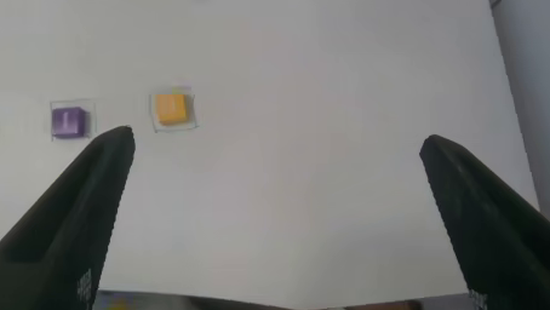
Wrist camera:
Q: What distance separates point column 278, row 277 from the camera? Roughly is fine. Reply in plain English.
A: I'd say 15 inches.
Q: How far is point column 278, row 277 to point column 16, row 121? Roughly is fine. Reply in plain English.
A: Roughly 13 inches in a straight line.
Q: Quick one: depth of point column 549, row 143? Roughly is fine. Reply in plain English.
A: Its depth is about 17 inches.
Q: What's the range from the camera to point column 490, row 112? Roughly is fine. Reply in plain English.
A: 17 inches or so.
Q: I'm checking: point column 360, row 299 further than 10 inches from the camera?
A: yes
